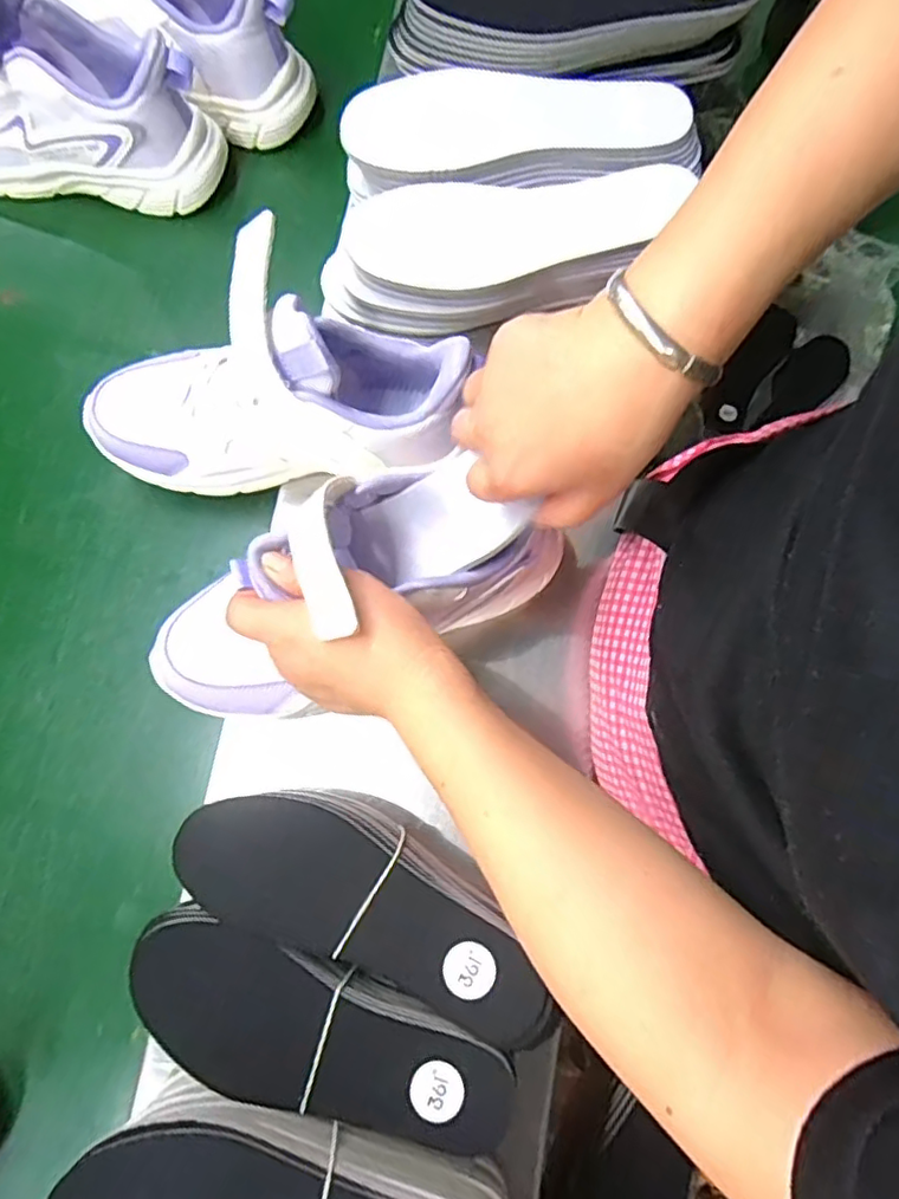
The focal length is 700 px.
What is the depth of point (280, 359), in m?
0.374
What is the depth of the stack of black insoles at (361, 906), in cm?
39.4
